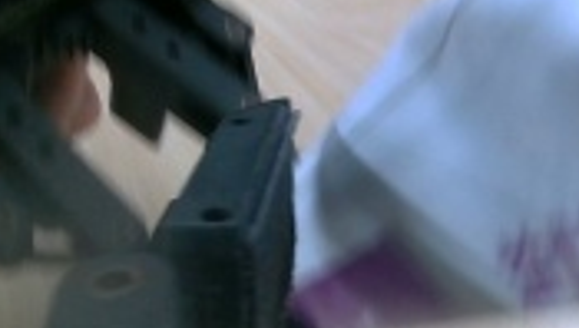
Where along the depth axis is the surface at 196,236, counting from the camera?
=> The camera is 7.2 centimetres from the surface at 196,236.
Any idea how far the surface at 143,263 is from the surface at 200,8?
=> About 12.2 centimetres apart.
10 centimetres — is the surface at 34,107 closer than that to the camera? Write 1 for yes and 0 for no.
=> 0
